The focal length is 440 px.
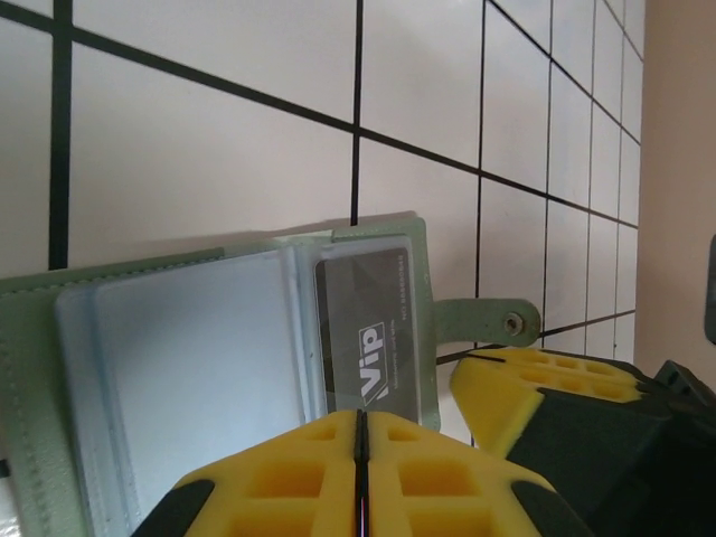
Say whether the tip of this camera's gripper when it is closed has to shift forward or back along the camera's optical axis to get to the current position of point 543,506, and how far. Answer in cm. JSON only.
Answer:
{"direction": "back", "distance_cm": 3.5}

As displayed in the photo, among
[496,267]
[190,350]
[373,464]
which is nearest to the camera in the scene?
[373,464]

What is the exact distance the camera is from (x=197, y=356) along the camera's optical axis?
0.405 ft

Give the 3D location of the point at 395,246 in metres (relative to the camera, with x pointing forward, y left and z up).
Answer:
(0.192, -0.017, 0.011)

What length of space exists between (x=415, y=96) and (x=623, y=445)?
0.159 metres

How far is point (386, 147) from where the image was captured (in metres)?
0.187

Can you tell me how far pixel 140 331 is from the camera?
0.373 ft

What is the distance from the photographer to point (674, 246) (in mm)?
534

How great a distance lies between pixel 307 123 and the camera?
156 mm

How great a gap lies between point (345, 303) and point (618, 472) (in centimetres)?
10.5

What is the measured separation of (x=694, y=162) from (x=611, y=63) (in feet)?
0.649

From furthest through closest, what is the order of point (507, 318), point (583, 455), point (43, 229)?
point (507, 318)
point (583, 455)
point (43, 229)

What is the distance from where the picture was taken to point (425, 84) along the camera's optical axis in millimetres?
206

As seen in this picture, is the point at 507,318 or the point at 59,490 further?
the point at 507,318

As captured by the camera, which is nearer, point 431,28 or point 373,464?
point 373,464

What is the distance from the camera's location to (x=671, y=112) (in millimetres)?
537

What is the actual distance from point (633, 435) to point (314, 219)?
12.6 centimetres

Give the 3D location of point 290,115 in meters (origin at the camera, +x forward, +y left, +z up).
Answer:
(0.150, 0.022, 0.053)

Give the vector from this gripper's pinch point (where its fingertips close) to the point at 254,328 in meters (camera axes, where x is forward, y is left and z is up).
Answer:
(0.042, 0.033, 0.017)

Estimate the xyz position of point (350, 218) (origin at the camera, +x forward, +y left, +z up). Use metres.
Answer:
(0.173, 0.002, 0.020)

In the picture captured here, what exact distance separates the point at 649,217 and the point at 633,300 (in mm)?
111

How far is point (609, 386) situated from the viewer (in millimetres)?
160

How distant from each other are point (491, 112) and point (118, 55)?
203 millimetres

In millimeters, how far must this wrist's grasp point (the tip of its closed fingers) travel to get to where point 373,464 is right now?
25

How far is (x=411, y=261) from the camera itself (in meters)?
0.200

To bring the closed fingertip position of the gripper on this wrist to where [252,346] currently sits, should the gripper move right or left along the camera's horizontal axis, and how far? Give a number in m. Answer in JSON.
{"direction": "left", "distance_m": 0.033}
